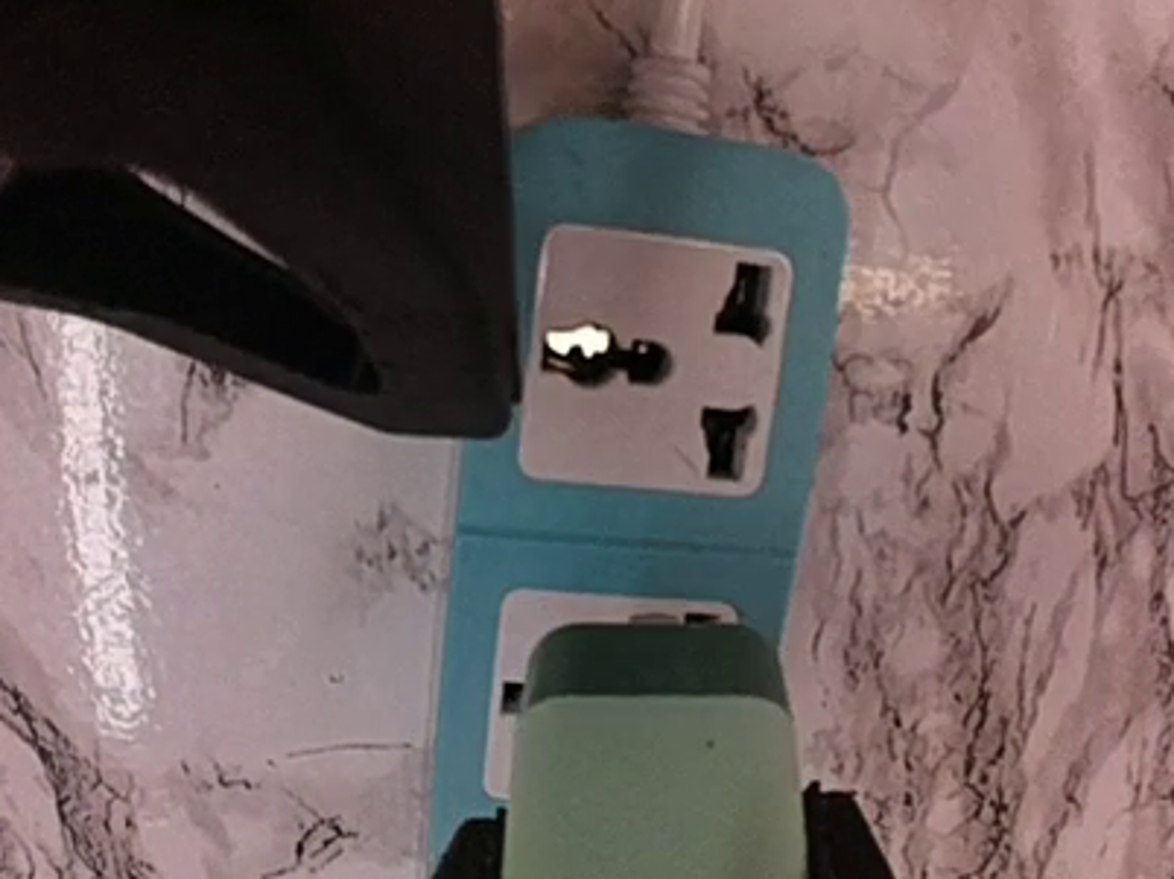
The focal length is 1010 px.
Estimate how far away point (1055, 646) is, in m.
0.18
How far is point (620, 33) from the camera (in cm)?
15.7
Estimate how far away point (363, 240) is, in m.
0.05
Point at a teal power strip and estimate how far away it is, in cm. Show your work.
Pixel: (553, 535)
Endpoints: (462, 479), (800, 531)
Size in the image = √((800 − 462)² + (531 − 479)²) = 342 px
Physical size ≈ 4.7 cm
Distance = focal length × physical size ÷ size in the image = 1010 × 4.7 ÷ 342 = 13.9 cm
